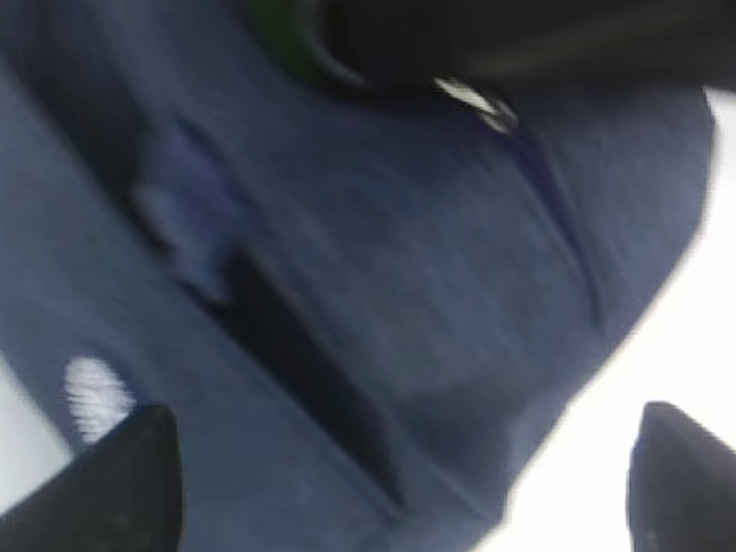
The actual distance between point (77, 514) and point (139, 477) is close to 13 mm.
The actual distance between point (718, 399) and point (30, 514) is close to 375 mm.
The actual distance between point (149, 536) and point (17, 546) is close to 26 mm.
Looking at point (139, 477) and point (718, 399), the camera sits closer to point (139, 477).
Seen from the camera, point (17, 546) lies at a depth of 84 mm.
Along the camera's viewing axis, point (97, 471) is 99 mm out.
The distance from the camera to point (30, 514) comes out to 90 mm.
